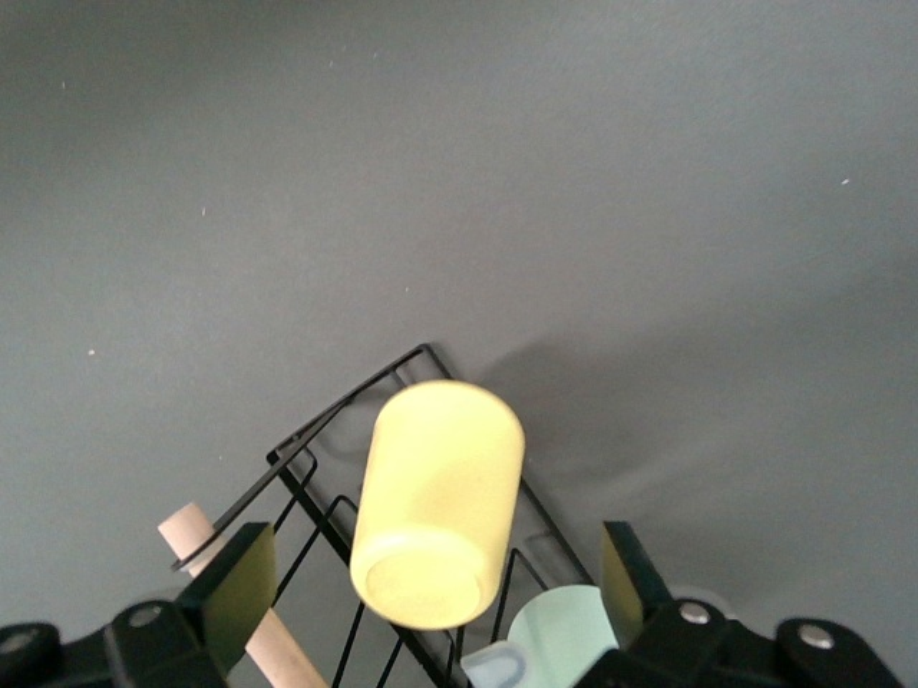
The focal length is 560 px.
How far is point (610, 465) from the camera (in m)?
0.352
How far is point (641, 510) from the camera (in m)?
0.356
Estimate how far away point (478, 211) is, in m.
0.329
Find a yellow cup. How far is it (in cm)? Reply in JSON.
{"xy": [445, 465], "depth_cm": 22.0}
